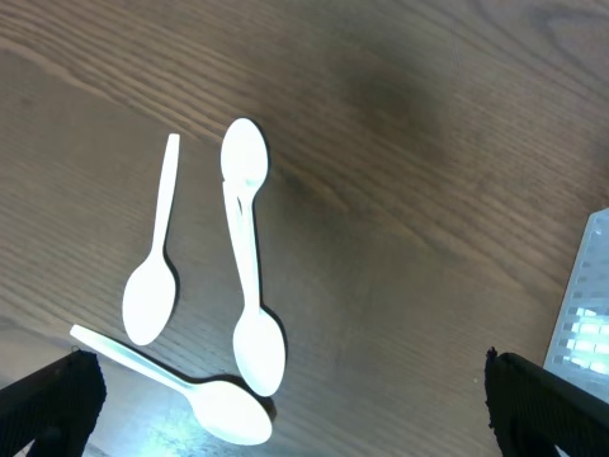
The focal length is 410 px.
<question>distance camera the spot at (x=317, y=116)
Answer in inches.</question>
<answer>~14.0 inches.</answer>
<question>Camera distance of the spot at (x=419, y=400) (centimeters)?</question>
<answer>~32.4 centimeters.</answer>
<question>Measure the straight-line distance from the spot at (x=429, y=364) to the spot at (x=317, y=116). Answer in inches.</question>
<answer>~8.8 inches.</answer>
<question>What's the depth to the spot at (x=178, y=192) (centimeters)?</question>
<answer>~33.3 centimeters.</answer>
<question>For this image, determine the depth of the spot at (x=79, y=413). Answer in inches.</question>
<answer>~3.3 inches.</answer>
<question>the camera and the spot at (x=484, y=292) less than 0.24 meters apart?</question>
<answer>No.</answer>
